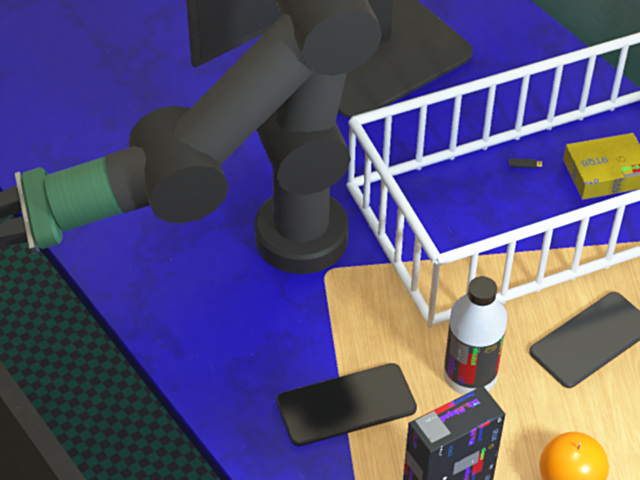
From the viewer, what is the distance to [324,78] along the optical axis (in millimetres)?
1537

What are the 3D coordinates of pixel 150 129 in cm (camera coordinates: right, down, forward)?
(-17.8, -11.6, 154.9)

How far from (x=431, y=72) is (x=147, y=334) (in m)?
0.549

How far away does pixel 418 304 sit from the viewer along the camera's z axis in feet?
5.570

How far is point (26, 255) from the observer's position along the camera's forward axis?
9.672 feet

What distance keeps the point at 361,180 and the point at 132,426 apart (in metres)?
1.038

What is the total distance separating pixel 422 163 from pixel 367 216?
0.375ft

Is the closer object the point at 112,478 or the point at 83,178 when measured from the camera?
the point at 83,178

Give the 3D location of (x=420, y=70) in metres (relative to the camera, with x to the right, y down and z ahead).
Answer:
(0.134, -0.225, 1.955)

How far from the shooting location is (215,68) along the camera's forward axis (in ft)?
6.460

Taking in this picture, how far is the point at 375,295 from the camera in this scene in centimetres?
172.1

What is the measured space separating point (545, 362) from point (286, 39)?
472mm

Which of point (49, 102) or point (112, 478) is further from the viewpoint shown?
point (112, 478)

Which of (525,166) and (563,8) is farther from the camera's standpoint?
(563,8)

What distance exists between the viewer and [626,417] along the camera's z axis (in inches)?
63.54

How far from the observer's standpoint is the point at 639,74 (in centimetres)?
208.0

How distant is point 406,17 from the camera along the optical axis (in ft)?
6.638
